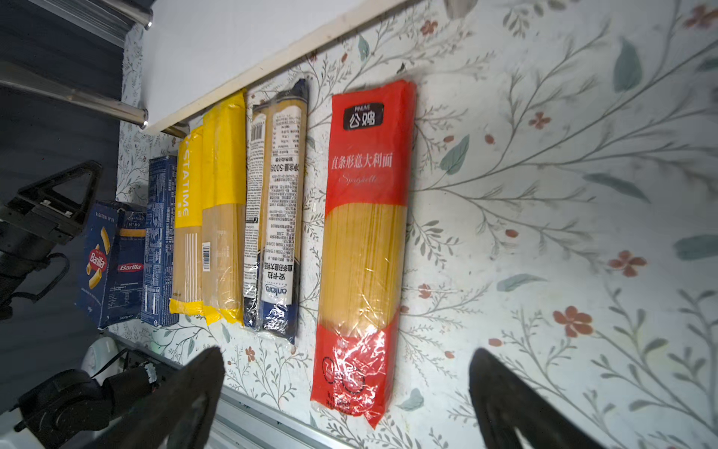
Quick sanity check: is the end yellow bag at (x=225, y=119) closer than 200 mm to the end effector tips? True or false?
False.
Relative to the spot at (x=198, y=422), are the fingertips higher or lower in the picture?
Higher.
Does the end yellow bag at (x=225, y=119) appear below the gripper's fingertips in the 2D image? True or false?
False.
